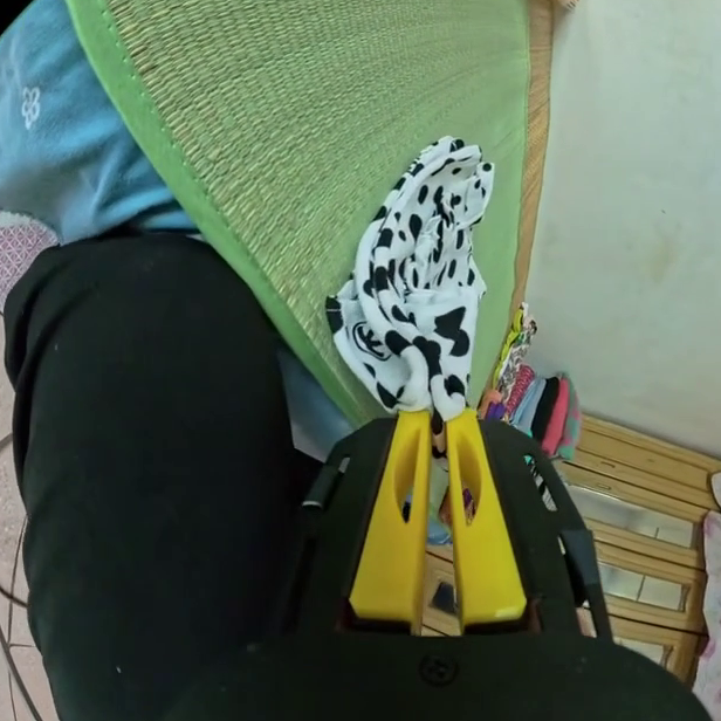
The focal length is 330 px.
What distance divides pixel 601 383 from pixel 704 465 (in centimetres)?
109.4

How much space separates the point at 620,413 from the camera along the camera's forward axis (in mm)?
1673

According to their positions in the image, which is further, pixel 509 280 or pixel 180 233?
pixel 509 280

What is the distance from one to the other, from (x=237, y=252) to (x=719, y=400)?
7.162 feet

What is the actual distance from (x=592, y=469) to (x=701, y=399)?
0.832 meters

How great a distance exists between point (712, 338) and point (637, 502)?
1172mm

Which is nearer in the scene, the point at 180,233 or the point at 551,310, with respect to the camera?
the point at 180,233

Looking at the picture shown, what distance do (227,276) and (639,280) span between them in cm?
146.5

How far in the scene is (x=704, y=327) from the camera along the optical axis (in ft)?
3.004

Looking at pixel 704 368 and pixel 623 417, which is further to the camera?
pixel 623 417

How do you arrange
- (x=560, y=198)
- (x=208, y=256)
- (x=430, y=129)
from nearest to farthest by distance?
(x=208, y=256) < (x=430, y=129) < (x=560, y=198)

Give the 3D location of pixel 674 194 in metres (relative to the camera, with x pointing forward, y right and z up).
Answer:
(0.693, 0.964, 0.624)

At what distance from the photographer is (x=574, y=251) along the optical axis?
111.9cm

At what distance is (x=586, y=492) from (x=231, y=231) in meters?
2.213

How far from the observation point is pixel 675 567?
43.63 inches

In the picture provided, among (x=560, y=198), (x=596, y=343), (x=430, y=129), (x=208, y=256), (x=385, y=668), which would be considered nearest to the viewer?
(x=385, y=668)

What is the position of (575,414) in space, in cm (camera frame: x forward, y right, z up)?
(150.2, 115.1, -26.4)

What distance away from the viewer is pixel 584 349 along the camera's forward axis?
4.866 ft

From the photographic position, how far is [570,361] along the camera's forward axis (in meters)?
1.605

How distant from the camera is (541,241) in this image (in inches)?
46.67

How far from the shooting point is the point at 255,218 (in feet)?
0.775

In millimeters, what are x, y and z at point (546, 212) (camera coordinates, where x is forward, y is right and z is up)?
(1073, 663, 599)

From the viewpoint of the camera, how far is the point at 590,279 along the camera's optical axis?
45.92 inches
